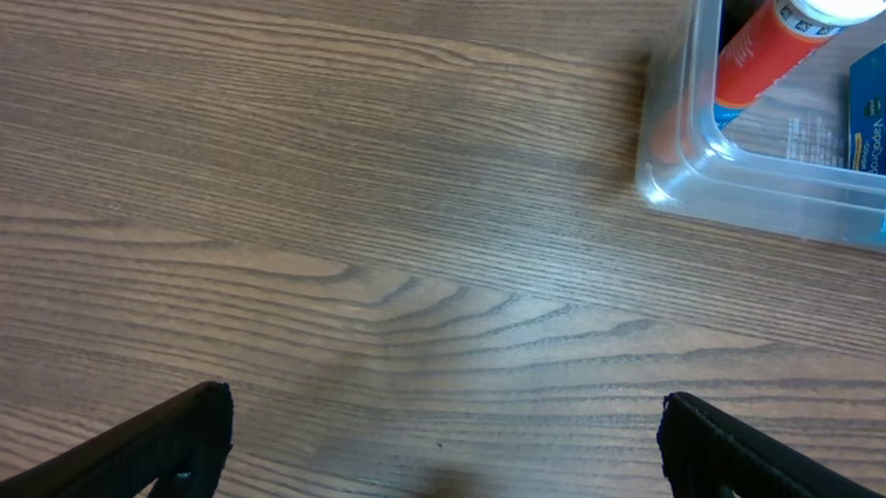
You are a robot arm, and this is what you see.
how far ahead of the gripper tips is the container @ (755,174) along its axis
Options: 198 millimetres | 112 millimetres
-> 112 millimetres
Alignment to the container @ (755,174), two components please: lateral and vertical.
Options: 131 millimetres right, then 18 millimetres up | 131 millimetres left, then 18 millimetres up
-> 131 millimetres right, then 18 millimetres up
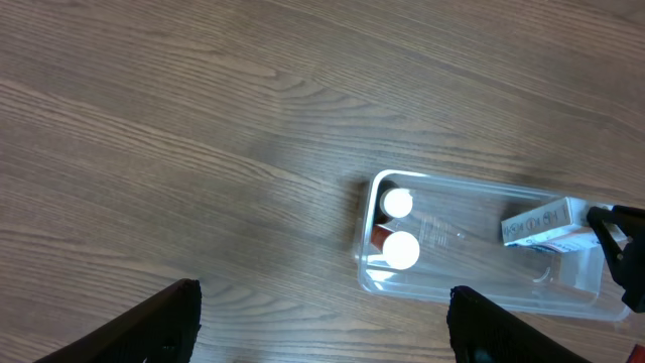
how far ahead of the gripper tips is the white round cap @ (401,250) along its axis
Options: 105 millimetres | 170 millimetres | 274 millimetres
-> 170 millimetres
